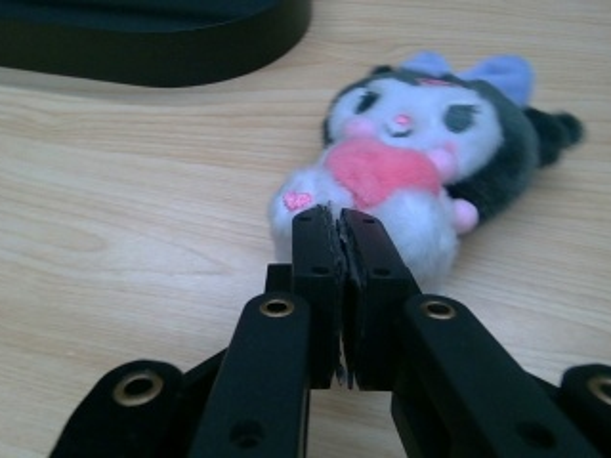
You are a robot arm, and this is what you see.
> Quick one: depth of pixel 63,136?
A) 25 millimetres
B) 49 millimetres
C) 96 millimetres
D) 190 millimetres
D
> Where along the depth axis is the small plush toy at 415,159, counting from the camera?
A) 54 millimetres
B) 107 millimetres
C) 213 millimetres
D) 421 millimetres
B
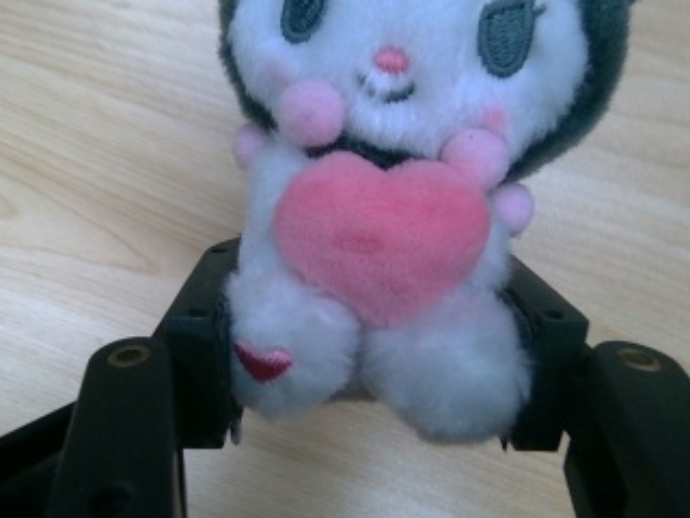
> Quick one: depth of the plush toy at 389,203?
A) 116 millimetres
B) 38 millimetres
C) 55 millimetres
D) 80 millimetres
C
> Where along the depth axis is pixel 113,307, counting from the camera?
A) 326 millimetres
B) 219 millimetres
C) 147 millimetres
C
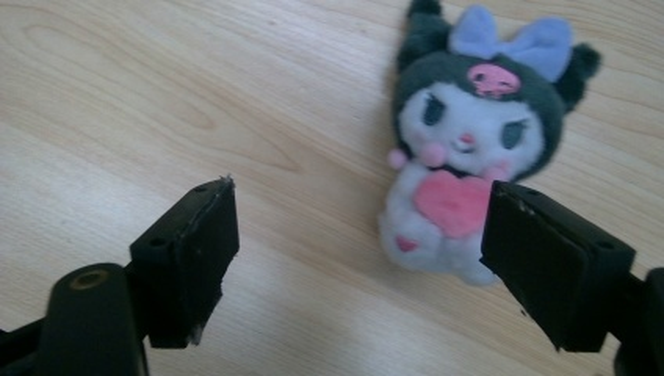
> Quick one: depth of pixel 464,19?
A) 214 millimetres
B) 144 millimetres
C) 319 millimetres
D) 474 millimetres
B
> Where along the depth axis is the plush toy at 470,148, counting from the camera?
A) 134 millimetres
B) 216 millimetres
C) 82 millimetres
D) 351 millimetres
A
